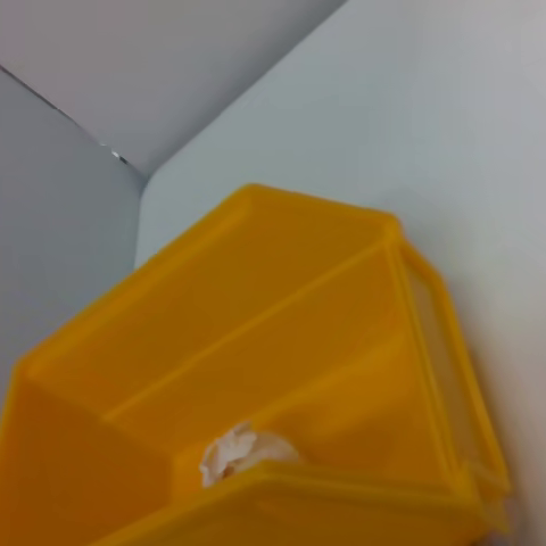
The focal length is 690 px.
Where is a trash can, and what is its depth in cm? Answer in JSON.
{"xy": [232, 296], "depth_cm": 34.1}
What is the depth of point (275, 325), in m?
0.35
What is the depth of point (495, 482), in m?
0.24
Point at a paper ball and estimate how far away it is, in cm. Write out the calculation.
Pixel: (243, 454)
Edges: (202, 461), (282, 438)
Apparent size = √((282 - 202)² + (461 - 438)²) = 83 px
Actual size ≈ 4.0 cm
Distance = focal length × actual size / apparent size = 690 × 4.0 / 83 = 33.3 cm
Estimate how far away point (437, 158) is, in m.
0.41
